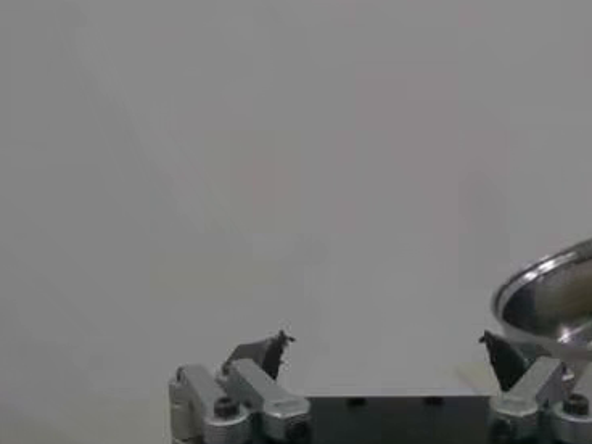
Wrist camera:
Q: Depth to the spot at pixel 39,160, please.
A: Around 637 mm
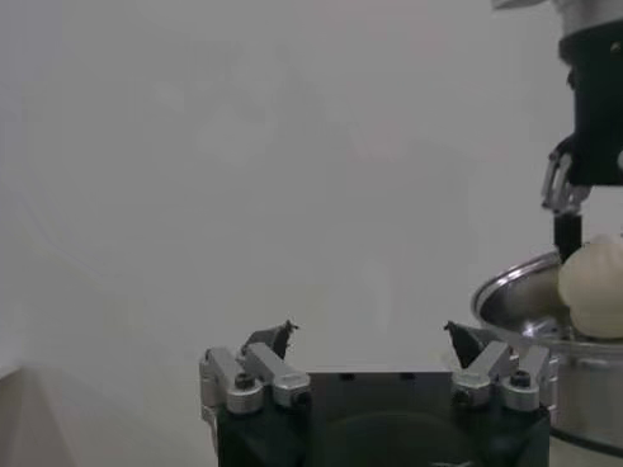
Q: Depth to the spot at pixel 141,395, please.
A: Around 663 mm
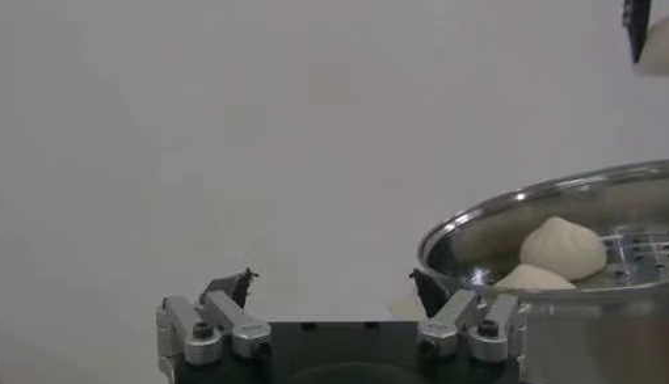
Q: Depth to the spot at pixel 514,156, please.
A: Around 655 mm
